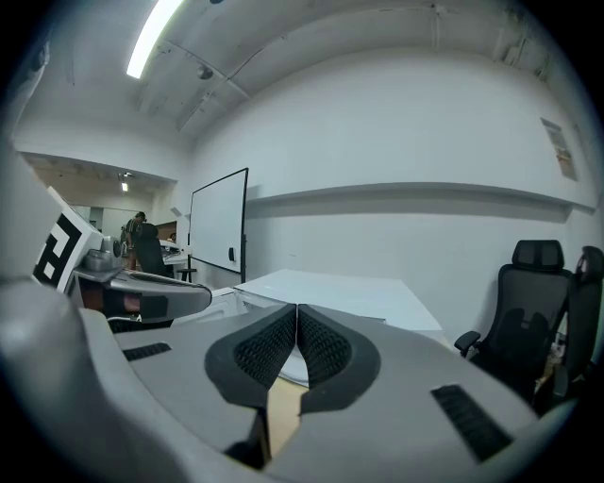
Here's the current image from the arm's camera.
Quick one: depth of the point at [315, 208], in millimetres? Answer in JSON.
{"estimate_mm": 1114}
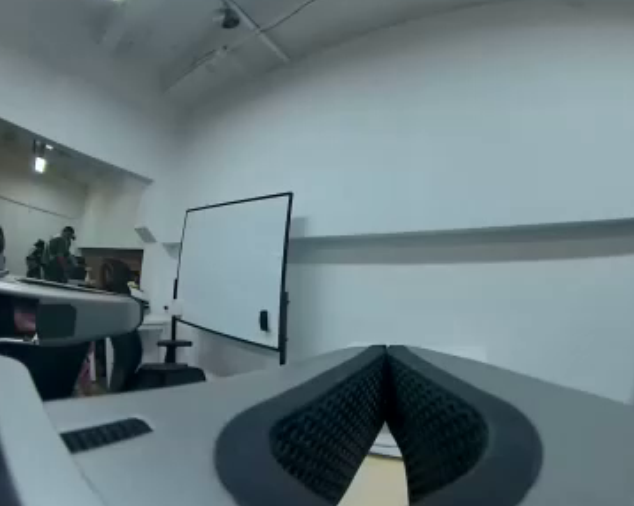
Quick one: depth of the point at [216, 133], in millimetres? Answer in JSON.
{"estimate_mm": 2563}
